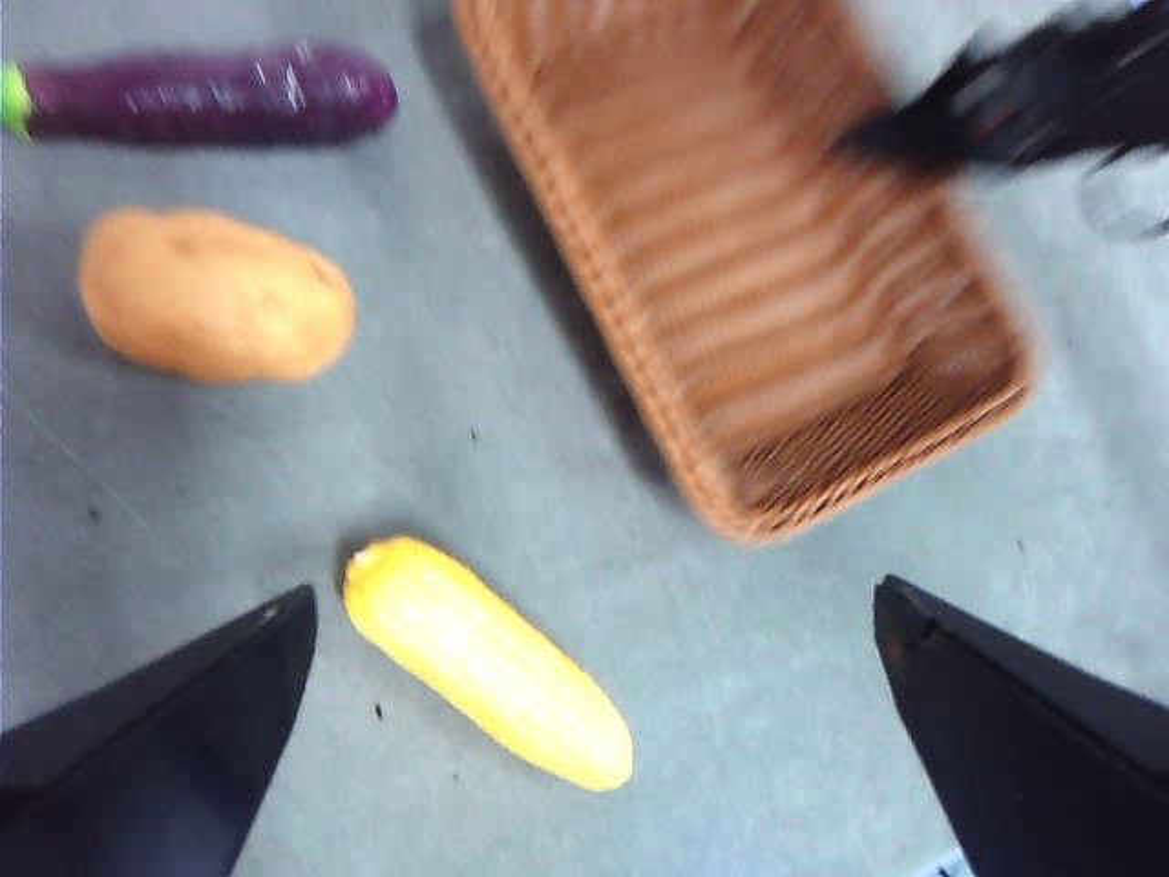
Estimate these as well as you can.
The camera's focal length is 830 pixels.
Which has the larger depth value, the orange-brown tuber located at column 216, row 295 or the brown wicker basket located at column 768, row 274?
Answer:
The brown wicker basket.
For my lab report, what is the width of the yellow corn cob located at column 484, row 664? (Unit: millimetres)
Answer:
41mm.
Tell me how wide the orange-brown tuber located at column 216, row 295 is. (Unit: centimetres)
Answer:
6.1cm.
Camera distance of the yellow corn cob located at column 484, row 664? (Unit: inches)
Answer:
11.9in.
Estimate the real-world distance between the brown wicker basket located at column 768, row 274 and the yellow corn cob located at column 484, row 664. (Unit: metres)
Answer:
0.280m.
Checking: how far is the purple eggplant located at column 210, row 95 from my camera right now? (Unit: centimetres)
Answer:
34.0cm.
